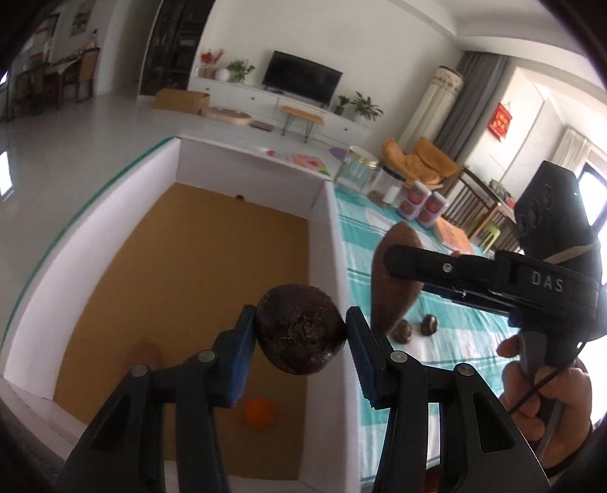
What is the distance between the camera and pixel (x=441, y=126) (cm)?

That's 221.1 cm.

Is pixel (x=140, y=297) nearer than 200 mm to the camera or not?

no

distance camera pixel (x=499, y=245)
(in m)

Looks like 2.538 m.

